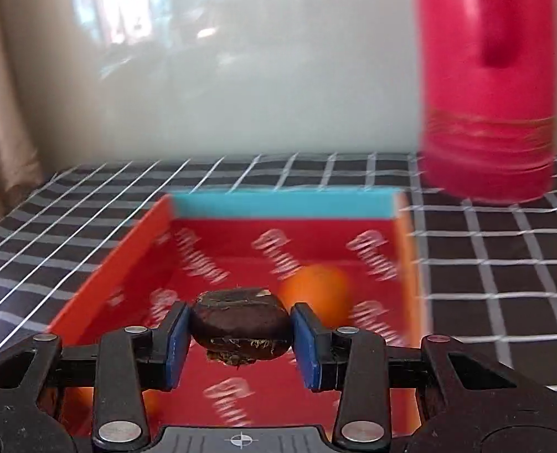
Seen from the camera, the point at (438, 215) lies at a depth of 33.0 centimeters.
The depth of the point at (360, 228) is 27.2 centimeters.
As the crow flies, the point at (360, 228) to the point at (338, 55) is 25.6 centimeters.
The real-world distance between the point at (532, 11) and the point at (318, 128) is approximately 28.8 centimeters.
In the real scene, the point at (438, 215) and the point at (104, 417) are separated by 31.7 centimeters, point to point.
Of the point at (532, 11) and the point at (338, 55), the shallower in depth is the point at (532, 11).
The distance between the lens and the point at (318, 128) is 48.5 centimeters.
